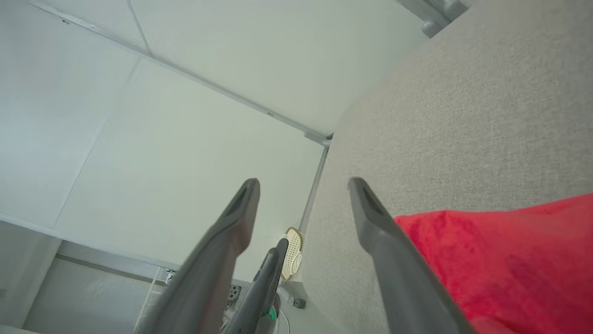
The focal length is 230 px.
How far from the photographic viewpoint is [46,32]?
0.948 m

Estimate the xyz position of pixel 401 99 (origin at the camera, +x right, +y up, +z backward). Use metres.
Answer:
(0.194, 0.122, -0.422)

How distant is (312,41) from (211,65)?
1.799 ft

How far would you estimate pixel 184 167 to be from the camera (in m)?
1.141

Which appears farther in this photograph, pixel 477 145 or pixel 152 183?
pixel 152 183

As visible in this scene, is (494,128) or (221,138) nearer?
(494,128)

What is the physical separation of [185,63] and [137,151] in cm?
47.9

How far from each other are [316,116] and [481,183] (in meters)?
1.004

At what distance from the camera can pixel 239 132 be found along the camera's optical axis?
124.9cm

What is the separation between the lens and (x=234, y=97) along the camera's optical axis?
1244 millimetres

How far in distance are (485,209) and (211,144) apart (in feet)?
3.860

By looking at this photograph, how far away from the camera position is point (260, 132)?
4.228 feet

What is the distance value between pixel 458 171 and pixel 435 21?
53.5cm

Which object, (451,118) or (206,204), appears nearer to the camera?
(451,118)

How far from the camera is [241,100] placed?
4.104ft

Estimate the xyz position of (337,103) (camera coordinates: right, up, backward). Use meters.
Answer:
(0.183, 0.279, -1.023)

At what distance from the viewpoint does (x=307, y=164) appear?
1337 millimetres

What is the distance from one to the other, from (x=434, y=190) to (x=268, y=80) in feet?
3.022

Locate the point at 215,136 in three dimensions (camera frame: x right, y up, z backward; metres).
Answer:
(-0.426, 0.156, -1.206)

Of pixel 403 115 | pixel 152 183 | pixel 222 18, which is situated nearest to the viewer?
pixel 403 115

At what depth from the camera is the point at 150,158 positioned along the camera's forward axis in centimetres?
107.0

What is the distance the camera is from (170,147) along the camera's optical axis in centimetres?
112.7

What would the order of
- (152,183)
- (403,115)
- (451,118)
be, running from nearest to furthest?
1. (451,118)
2. (403,115)
3. (152,183)
